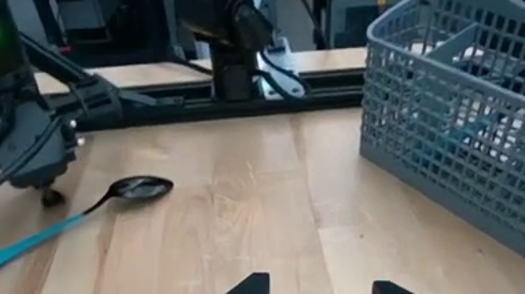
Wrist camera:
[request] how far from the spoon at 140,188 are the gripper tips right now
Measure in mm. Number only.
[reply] 362
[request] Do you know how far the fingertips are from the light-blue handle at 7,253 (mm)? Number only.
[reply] 376
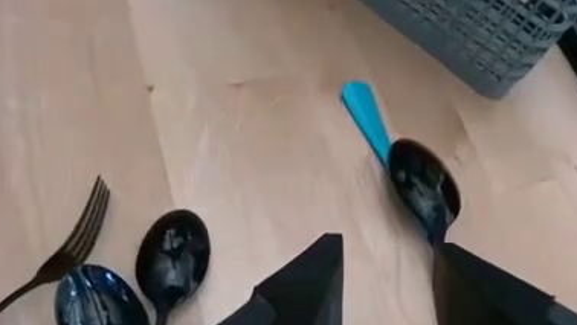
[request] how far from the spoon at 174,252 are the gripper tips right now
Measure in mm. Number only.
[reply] 165
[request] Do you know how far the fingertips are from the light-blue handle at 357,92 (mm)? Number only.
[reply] 221
